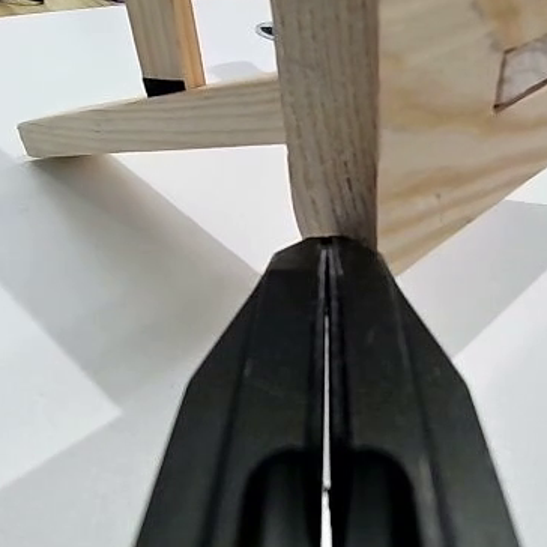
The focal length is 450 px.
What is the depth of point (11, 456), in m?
0.13
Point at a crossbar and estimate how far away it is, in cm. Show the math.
Pixel: (152, 117)
Endpoints: (146, 97), (155, 151)
Size in the image = √((155 - 146)² + (151 - 97)²) = 55 px
Real size ≈ 2.0 cm
Distance = focal length · real size / size in the image = 450 · 2.0 / 55 = 16.4 cm
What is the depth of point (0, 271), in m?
0.18
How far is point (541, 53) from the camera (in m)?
0.11
